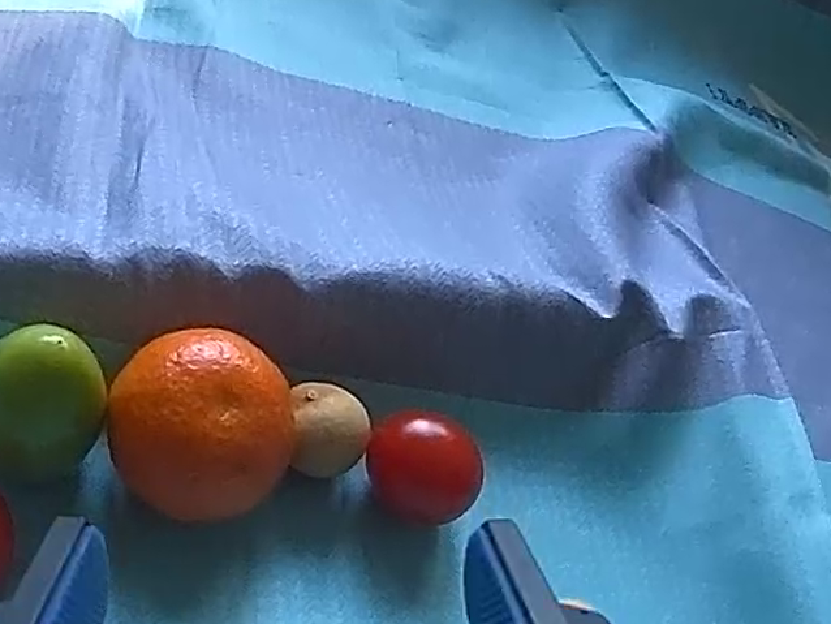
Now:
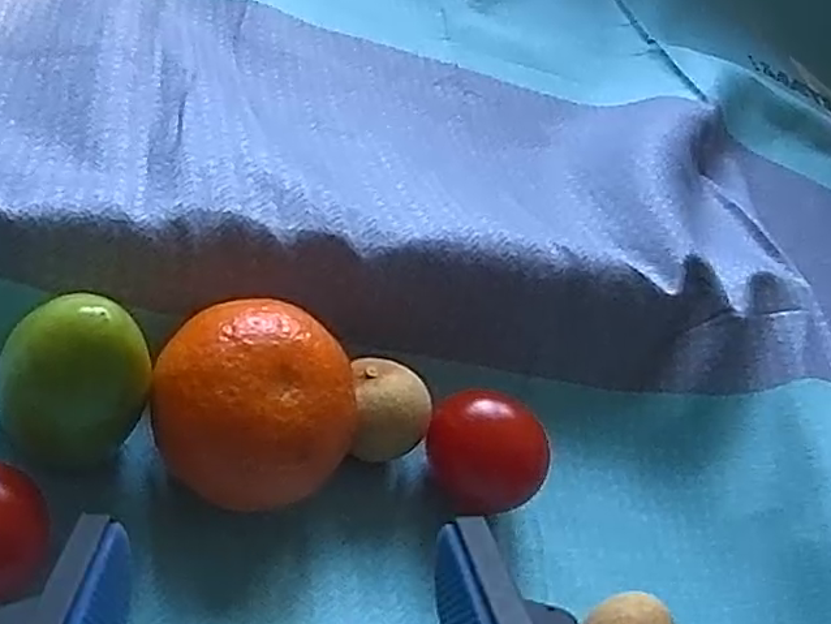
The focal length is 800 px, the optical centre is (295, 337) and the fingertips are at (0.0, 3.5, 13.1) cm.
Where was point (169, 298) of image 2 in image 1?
[124, 328]
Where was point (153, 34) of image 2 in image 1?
[116, 81]
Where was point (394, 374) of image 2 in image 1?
[332, 396]
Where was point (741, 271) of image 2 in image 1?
[681, 294]
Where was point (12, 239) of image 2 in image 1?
out of view
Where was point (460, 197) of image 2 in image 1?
[403, 230]
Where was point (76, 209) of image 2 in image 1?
[39, 247]
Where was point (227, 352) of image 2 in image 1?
[172, 376]
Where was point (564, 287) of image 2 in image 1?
[500, 313]
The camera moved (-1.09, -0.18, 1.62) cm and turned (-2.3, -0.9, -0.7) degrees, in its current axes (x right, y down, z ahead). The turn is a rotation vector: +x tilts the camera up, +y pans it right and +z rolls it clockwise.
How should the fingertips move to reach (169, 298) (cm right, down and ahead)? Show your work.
Same point in image 1: (124, 328)
Lens distortion: small
Corrected for the turn = (124, 328) rotated by (2.3, 0.9, 0.7) degrees = (137, 294)
Disparity in x = 137 − 169 = -32 px
Pixels from centre = 137 − 295 = -158 px
Depth = (focal length × move right − pixels from centre × move ahead) ÷ disparity = (800 × (-1.09) − (-158) × 1.62) ÷ (-32) = (-872 − (-255.96)) ÷ (-32) = -616.04 ÷ (-32) = 19.3 cm
Right of the camera = (x − centre x) × depth ÷ focal length = (169 − 295) × 19.3 ÷ 800 = -3.0 cm
Down from the camera = (y − centre y) × depth ÷ focal length = (298 − 337) × 19.3 ÷ 800 = -0.9 cm
Offset = (right, down, depth) − fingertips = (-3.0, -0.9, 19.3) − (0.0, 3.5, 13.1) = (-3.0, -4.4, 6.2) cm
Would the fingertips close on that exact spot? no
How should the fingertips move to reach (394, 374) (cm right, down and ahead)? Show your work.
Same point in image 1: (332, 396)
Lens distortion: small
Corrected for the turn = (332, 396) rotated by (2.3, 0.9, 0.7) degrees = (344, 364)
Disparity in x = 344 − 394 = -50 px
Pixels from centre = 344 − 295 = 49 px
Depth = (focal length × move right − pixels from centre × move ahead) ÷ disparity = (800 × (-1.09) − 49 × 1.62) ÷ (-50) = (-872 − 79.38) ÷ (-50) = -951.38 ÷ (-50) = 19.0 cm
Right of the camera = (x − centre x) × depth ÷ focal length = (394 − 295) × 19.0 ÷ 800 = 2.4 cm
Down from the camera = (y − centre y) × depth ÷ focal length = (374 − 337) × 19.0 ÷ 800 = 0.9 cm
Offset = (right, down, depth) − fingertips = (2.4, 0.9, 19.0) − (0.0, 3.5, 13.1) = (2.4, -2.6, 5.9) cm
Would the fingertips close on that exact spot? no
